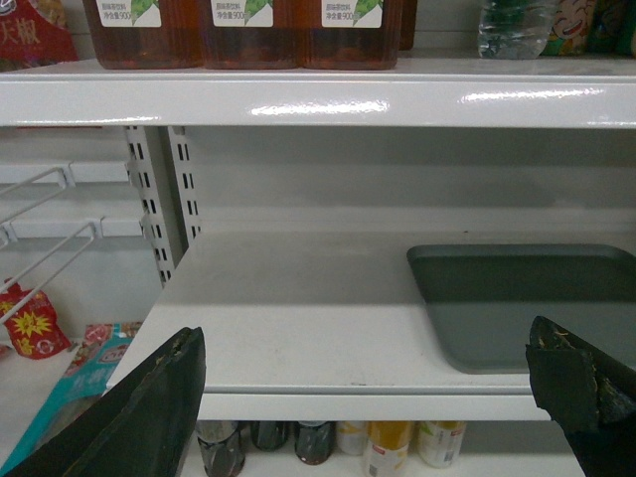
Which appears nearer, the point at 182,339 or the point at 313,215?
the point at 182,339

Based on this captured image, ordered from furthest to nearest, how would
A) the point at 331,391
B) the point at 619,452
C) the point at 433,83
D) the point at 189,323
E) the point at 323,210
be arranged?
the point at 323,210 > the point at 189,323 > the point at 331,391 > the point at 433,83 > the point at 619,452

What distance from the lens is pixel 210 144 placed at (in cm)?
61.7

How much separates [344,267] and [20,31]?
48.9 cm

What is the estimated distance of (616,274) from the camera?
57.9cm

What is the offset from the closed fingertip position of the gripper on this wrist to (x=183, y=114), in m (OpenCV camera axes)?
(-0.102, -0.108, 0.157)

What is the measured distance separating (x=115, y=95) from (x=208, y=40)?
70mm

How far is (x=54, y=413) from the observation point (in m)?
0.612

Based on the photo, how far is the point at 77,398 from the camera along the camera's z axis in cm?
62.2

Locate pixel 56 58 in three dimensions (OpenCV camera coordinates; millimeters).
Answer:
(-325, -226, 477)

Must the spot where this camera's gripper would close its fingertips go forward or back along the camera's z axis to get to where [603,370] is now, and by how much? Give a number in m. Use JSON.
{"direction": "back", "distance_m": 0.022}

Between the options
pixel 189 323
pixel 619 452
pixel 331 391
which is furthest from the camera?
pixel 189 323

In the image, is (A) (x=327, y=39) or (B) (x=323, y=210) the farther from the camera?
(B) (x=323, y=210)

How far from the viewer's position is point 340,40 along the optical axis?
0.893ft

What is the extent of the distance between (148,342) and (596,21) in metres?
0.606

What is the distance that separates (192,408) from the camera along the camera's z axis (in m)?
0.095

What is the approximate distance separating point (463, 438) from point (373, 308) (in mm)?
324

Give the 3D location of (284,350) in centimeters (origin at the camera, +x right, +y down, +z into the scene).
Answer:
(-4.8, 11.5, 44.5)

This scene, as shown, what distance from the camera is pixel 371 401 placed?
0.396 meters

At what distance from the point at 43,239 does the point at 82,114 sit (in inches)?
20.46

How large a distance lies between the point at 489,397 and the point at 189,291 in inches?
15.29

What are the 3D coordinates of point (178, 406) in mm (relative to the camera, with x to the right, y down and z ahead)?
(-33, 35, 87)

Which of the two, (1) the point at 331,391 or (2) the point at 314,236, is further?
(2) the point at 314,236

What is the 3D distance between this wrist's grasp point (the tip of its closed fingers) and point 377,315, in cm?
40.4

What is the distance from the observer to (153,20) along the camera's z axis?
259mm

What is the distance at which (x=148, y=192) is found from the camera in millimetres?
655

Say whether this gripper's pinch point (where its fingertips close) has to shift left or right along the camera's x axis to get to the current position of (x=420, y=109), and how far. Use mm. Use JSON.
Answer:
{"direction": "right", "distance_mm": 50}
